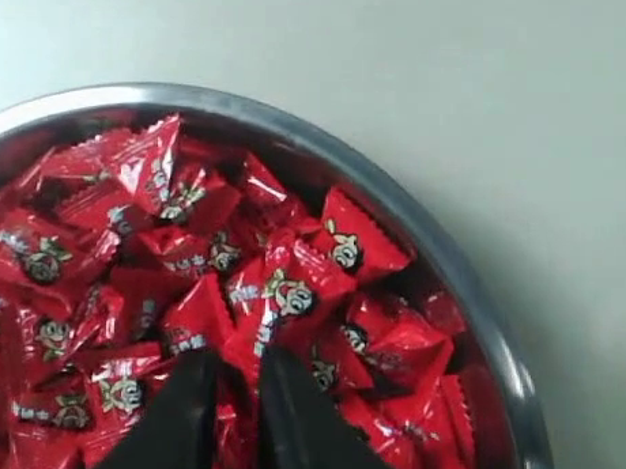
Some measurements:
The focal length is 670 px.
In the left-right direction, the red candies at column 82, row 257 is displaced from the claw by 4.7 cm to the left.
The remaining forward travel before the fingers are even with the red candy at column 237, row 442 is 6.6 cm.
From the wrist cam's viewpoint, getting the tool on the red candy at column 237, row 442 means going down.
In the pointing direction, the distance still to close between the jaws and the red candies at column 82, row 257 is 8.8 cm.
